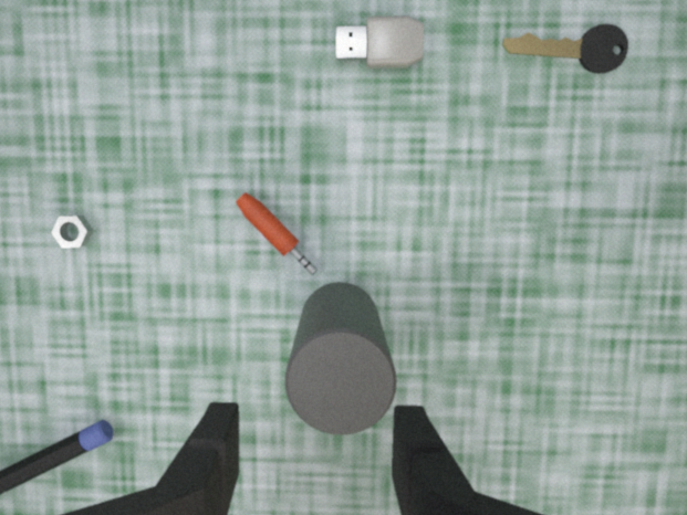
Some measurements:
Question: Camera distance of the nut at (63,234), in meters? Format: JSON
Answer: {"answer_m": 0.230}

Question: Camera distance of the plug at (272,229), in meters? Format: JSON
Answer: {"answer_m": 0.225}

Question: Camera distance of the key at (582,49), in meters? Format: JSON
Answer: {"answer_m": 0.223}

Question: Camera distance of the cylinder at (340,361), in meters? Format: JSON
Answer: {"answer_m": 0.164}

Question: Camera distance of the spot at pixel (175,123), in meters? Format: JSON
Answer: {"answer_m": 0.228}

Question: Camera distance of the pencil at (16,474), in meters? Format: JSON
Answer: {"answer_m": 0.239}

